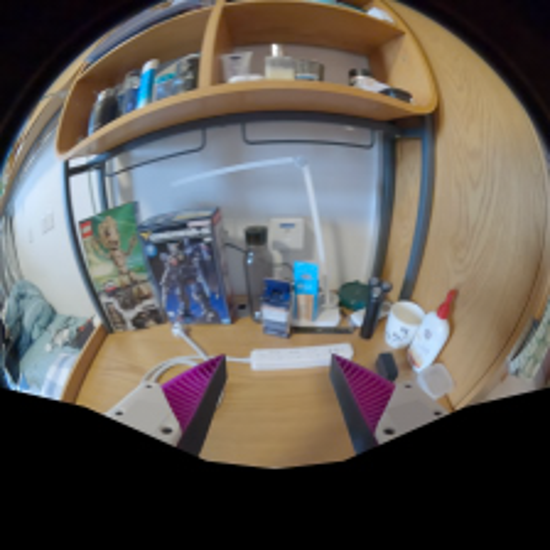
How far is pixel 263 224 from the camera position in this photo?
60.9 cm

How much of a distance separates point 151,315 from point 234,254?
0.313m

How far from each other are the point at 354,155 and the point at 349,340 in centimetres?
50.7

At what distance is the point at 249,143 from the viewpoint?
39.2 centimetres

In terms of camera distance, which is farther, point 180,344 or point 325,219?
point 325,219

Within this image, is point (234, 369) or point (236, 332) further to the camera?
point (236, 332)

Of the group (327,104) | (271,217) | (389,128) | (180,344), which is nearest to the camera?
(327,104)

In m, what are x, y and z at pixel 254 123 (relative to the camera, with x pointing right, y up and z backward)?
(-0.057, 0.400, -0.467)

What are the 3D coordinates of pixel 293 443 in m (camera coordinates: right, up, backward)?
(0.031, -0.295, -0.286)

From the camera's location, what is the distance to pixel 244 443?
0.940 ft

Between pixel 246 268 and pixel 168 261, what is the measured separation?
0.621 feet

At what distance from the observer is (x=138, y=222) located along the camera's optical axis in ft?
1.514

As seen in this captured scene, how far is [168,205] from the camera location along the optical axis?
56.3 cm

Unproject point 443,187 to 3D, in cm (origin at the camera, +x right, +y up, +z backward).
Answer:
(35.5, 18.3, -31.7)

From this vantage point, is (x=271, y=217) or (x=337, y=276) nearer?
(x=271, y=217)

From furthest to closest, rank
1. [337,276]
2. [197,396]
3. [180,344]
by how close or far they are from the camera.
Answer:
[337,276] → [180,344] → [197,396]

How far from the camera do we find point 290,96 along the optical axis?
267 millimetres

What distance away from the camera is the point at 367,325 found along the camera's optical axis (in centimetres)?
47.4

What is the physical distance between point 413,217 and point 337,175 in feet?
0.794

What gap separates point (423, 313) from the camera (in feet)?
1.402

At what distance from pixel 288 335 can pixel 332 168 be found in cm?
46.7

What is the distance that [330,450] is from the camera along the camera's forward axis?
26.4 cm

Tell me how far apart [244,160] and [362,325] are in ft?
1.726
